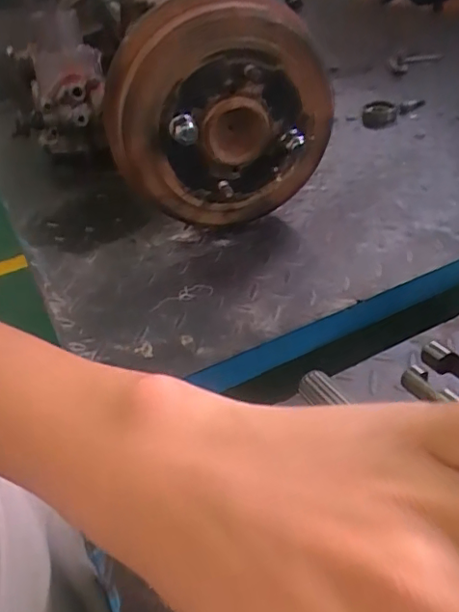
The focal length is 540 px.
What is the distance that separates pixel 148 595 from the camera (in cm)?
29.9

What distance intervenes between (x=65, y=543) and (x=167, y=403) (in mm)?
274

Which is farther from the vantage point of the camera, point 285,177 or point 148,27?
point 285,177

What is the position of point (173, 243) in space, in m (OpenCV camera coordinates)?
(-0.064, -0.071, 0.603)

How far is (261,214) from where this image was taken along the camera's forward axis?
60.0 centimetres

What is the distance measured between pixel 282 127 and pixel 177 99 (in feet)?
0.37

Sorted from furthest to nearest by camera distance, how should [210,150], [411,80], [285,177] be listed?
1. [411,80]
2. [285,177]
3. [210,150]

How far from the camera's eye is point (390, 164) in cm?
70.9

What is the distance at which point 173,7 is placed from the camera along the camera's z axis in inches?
18.62

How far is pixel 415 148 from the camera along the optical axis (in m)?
0.73

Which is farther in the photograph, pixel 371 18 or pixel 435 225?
pixel 371 18

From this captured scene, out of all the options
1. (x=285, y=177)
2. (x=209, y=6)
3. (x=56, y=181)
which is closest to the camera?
(x=209, y=6)

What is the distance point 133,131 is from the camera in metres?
0.51

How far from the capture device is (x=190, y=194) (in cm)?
55.1

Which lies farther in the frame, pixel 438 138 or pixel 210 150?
pixel 438 138

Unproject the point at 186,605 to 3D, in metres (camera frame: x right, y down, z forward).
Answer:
(-0.012, 0.081, 0.147)

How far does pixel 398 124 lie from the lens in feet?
2.62

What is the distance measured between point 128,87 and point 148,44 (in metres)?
0.04

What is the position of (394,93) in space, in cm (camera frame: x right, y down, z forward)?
(28.3, -36.5, 92.0)

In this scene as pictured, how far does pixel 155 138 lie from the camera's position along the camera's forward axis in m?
0.51

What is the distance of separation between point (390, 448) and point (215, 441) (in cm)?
4.9

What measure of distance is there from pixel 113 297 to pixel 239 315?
5.15 inches

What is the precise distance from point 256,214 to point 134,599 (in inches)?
15.98
